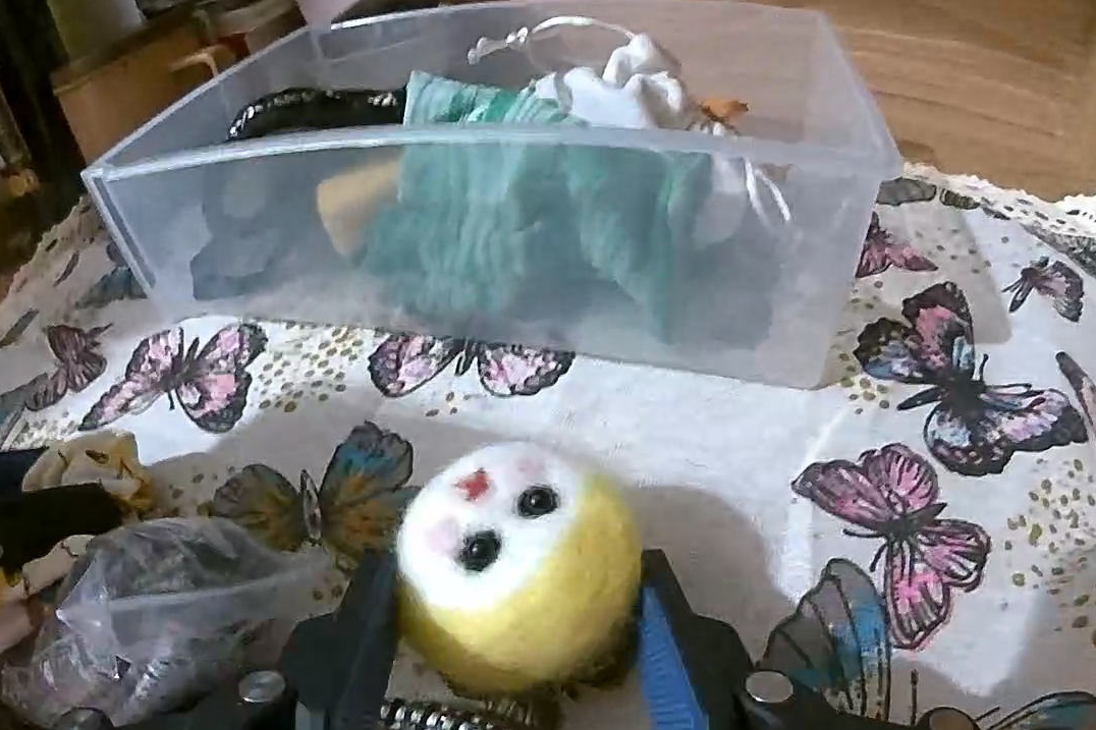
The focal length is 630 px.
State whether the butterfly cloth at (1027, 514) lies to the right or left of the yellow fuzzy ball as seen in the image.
right
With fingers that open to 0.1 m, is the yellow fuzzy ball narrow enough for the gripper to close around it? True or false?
true
